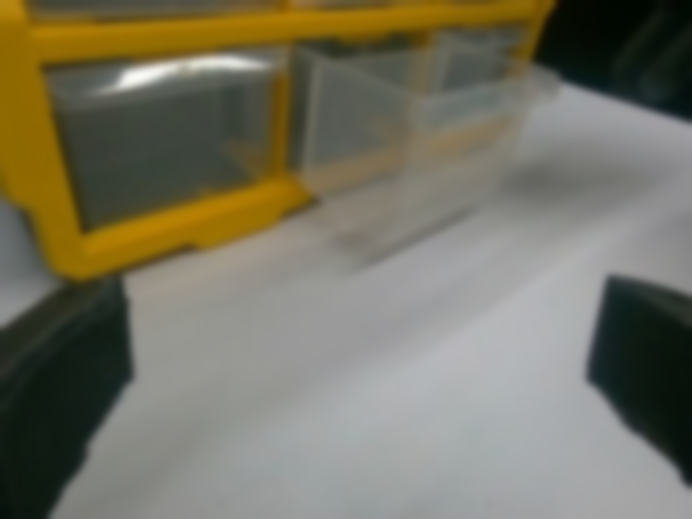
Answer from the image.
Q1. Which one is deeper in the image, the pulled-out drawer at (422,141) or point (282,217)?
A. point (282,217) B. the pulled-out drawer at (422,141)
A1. A.

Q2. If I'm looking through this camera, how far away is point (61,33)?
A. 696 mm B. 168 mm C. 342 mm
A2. B.

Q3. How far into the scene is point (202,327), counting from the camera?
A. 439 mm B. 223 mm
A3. B.

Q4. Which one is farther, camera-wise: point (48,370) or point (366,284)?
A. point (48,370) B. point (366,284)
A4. B.

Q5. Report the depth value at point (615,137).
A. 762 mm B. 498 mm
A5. B.

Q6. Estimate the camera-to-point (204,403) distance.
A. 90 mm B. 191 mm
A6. B.

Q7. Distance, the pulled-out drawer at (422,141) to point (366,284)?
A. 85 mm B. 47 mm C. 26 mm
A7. A.

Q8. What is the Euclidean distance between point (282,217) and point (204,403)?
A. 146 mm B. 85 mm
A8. A.

